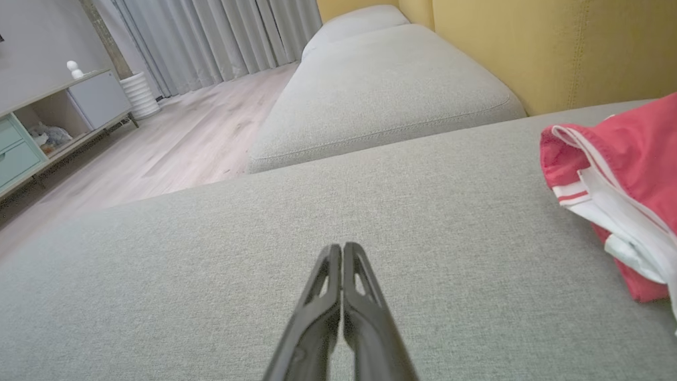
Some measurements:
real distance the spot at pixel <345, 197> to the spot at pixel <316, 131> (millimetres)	340
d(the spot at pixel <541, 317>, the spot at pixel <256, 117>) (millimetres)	2203
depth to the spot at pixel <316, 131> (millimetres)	669
